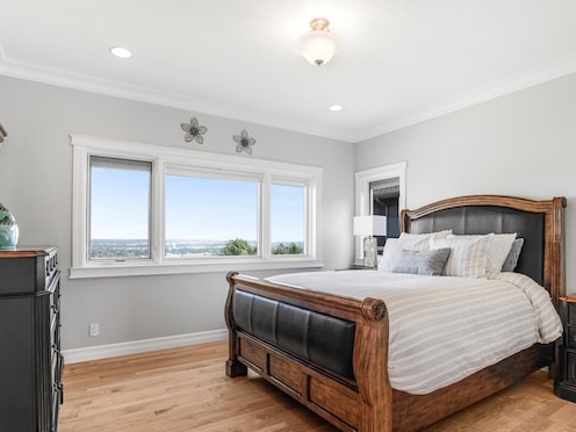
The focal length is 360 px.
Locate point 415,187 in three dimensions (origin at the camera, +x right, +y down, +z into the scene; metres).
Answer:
(1.53, -0.34, 4.40)

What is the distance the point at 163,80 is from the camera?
3.49 metres

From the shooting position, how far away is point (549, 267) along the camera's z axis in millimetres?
3058

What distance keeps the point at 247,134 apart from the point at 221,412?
9.98 feet

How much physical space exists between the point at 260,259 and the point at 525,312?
2.75 metres

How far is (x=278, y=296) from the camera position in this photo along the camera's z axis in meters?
2.49

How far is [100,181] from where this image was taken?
363 centimetres

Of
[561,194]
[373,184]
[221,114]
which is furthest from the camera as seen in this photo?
[373,184]

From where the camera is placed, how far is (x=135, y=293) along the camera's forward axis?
3.61 m

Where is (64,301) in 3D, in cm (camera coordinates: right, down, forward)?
(-206, 79, 328)

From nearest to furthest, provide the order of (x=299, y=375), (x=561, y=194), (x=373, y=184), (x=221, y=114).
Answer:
1. (x=299, y=375)
2. (x=561, y=194)
3. (x=221, y=114)
4. (x=373, y=184)

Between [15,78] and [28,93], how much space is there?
14 cm

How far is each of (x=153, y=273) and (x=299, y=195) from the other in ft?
7.12

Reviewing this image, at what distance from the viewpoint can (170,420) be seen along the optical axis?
2251 millimetres

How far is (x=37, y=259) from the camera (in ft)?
6.02

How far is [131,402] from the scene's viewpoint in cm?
250

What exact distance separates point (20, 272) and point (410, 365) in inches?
79.5

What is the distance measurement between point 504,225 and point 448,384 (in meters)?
1.98

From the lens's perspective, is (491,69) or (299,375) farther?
(491,69)

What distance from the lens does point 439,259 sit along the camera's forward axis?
317 centimetres

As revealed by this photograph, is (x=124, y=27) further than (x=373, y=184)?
No

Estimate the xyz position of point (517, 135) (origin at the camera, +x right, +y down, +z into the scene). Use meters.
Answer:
(2.15, -0.75, 3.47)
